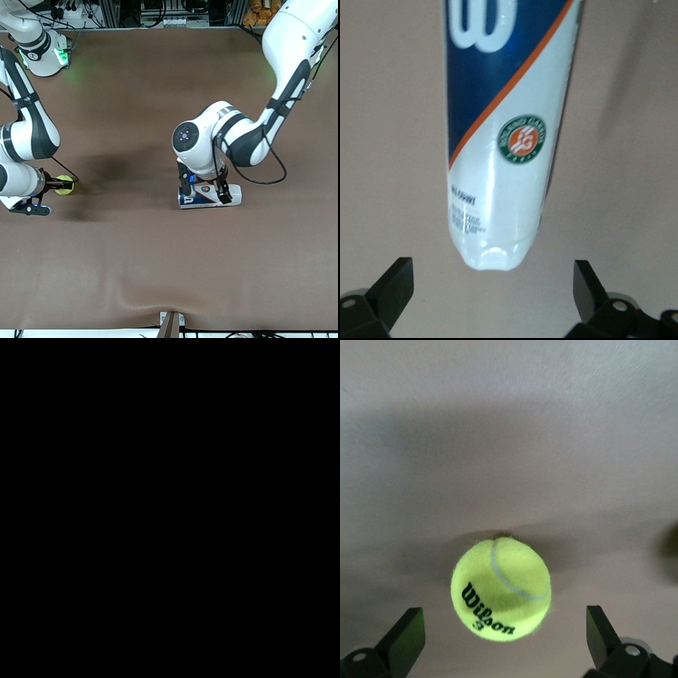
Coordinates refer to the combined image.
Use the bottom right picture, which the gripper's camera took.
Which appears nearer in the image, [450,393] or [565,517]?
[450,393]

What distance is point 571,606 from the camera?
234 millimetres

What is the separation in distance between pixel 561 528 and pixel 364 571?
0.525 ft

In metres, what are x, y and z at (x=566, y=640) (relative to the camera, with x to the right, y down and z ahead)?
(0.052, 0.120, 0.247)

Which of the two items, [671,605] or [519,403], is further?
[671,605]

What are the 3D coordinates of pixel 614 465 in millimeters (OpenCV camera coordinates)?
(74, -31, 191)

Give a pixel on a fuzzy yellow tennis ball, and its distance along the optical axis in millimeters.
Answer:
(501, 589), 161 millimeters

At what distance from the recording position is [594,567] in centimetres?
22.0

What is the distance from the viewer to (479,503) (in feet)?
0.664

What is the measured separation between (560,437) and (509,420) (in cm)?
3.6

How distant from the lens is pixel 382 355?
0.170 m

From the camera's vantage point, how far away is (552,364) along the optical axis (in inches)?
6.68

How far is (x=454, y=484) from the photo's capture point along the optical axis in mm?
198

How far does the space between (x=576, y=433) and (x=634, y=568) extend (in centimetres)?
12.1

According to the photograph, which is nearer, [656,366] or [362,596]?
[656,366]

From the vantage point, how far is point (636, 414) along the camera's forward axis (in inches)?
7.03

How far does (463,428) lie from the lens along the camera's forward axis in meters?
0.184

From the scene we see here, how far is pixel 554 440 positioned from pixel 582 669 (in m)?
0.218
